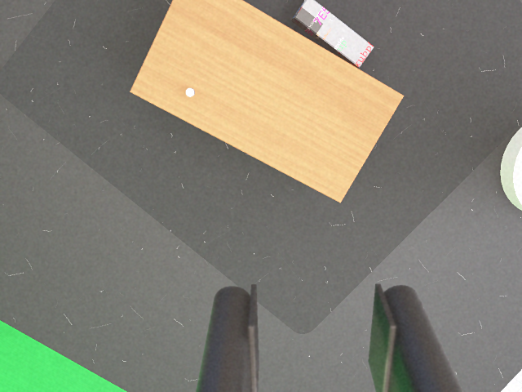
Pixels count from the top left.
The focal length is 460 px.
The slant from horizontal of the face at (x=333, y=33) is 0°.
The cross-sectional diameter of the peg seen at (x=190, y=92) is 0.5 cm.
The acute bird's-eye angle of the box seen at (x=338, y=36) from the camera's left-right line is 35°.
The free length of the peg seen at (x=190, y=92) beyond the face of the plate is 0.8 cm.
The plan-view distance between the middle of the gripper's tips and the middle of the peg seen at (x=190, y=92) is 6.3 cm.
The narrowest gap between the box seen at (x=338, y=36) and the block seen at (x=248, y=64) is 0.9 cm.
